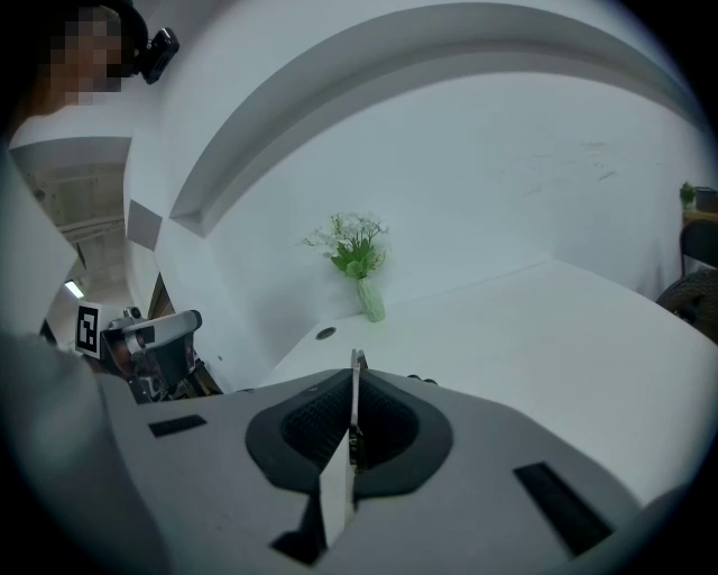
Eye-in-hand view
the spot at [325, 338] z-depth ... 18.5 inches.
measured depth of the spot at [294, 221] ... 20.2 inches.
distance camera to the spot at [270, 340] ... 29.9 inches.
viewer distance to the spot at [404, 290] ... 18.7 inches.
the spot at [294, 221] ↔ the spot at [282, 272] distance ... 7.6 inches.
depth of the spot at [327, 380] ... 3.5 inches.
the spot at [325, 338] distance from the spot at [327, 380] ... 15.8 inches.
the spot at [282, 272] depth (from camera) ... 23.4 inches.
